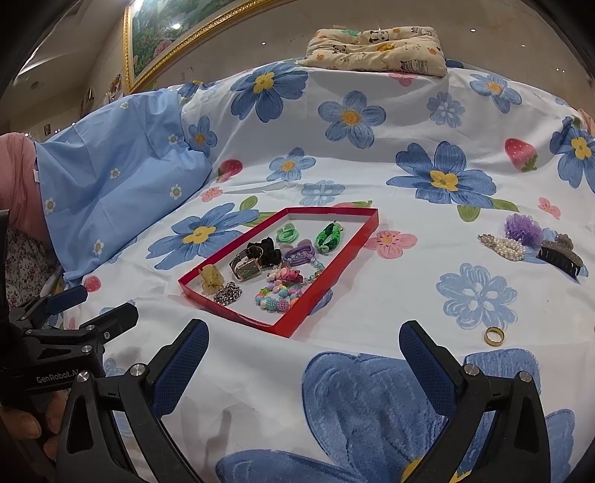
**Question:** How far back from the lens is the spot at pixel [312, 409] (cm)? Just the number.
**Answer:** 13.7

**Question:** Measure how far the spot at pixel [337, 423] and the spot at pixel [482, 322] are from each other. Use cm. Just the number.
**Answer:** 17.4

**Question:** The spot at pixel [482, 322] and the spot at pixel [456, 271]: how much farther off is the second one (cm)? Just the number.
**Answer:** 7.0

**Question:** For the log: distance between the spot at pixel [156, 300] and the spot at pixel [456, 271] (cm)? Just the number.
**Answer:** 38.2

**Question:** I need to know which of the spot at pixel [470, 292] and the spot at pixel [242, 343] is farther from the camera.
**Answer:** spot at pixel [470, 292]

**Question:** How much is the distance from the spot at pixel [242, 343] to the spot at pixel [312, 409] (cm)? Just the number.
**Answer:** 8.3

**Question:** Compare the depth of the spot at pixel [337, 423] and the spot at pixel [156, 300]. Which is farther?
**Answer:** spot at pixel [156, 300]

